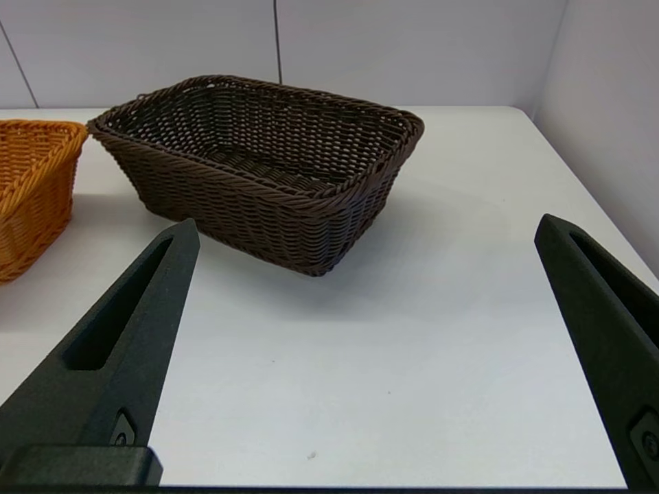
What distance separates the surface at column 279, row 54 from the camera? Give it in cm. roughly 68.4 centimeters
Is the surface at column 482, row 94 nearer to the point the photo was taken from than the surface at column 222, row 439? no
Of the surface at column 350, row 83 and the surface at column 534, row 429, which lies nearer to the camera? the surface at column 534, row 429
